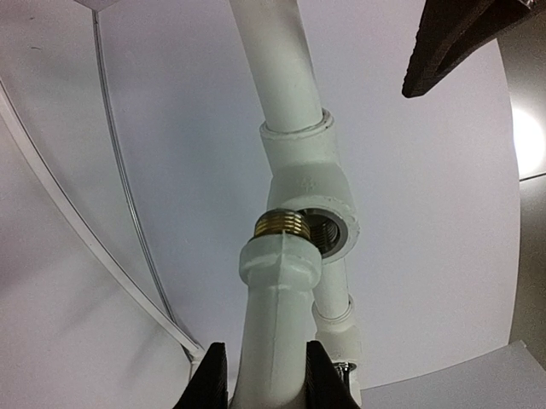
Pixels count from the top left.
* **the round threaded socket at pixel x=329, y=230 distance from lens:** 117mm
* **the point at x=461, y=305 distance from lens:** 614mm
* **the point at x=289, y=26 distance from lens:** 96mm
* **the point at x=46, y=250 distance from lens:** 346mm
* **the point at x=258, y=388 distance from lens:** 61mm
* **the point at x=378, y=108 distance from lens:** 540mm
